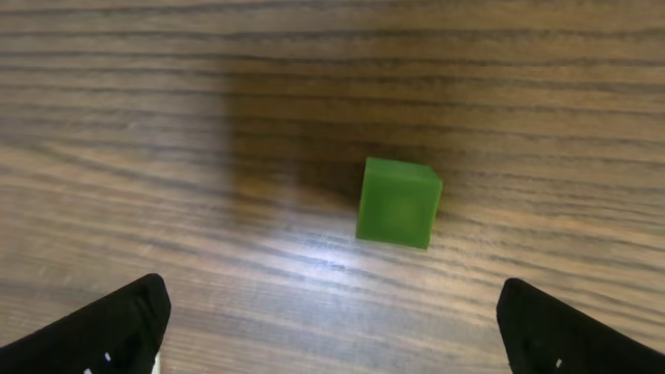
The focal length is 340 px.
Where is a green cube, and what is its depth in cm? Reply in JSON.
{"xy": [399, 203], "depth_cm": 11.6}
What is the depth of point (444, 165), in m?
0.139
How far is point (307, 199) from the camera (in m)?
0.147
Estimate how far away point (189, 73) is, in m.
0.139
